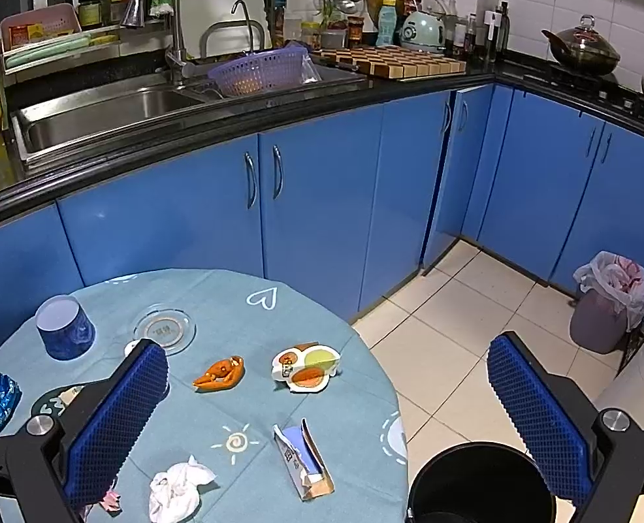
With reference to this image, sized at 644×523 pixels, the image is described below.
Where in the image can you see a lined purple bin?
[609,304]

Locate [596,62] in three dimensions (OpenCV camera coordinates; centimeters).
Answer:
(107.9, -75.0, 115.1)

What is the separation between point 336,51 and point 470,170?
2.350ft

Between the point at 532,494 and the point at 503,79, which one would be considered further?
the point at 503,79

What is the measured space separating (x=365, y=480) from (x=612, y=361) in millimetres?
1336

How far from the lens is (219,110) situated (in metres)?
0.658

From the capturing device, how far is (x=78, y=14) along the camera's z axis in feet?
2.389

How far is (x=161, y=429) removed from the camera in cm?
38.7

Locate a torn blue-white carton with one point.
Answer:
(305,461)

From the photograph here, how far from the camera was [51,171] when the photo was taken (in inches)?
18.31

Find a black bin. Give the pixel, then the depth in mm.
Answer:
(481,507), 597 mm

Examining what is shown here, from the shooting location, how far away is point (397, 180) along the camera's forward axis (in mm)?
1110

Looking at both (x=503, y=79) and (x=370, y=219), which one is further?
(x=503, y=79)

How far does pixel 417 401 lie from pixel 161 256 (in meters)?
0.822

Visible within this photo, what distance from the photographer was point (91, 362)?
0.446m

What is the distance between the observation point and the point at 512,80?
125.2 cm

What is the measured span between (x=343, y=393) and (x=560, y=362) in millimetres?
1131

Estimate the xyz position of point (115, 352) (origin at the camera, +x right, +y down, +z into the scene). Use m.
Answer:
(-0.266, 0.123, 0.465)

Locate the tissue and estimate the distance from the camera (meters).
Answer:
(177, 493), 0.313 meters

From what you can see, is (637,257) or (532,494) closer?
(532,494)

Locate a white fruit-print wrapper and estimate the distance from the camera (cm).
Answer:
(306, 367), 43.8 cm

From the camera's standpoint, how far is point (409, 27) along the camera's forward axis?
1382 mm
